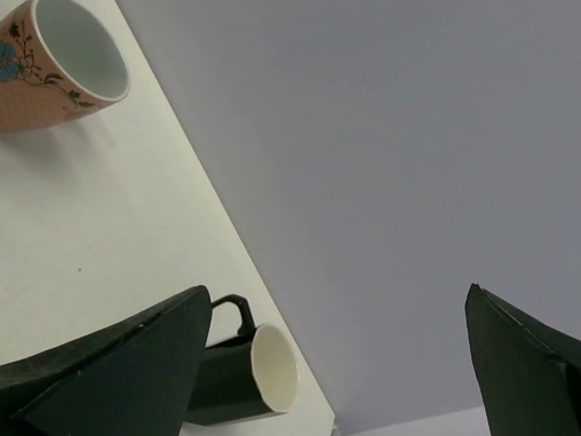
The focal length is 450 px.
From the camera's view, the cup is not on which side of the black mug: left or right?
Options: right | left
right
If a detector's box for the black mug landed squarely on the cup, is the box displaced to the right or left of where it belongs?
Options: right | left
left
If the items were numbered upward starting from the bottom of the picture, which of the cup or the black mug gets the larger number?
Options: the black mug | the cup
the cup
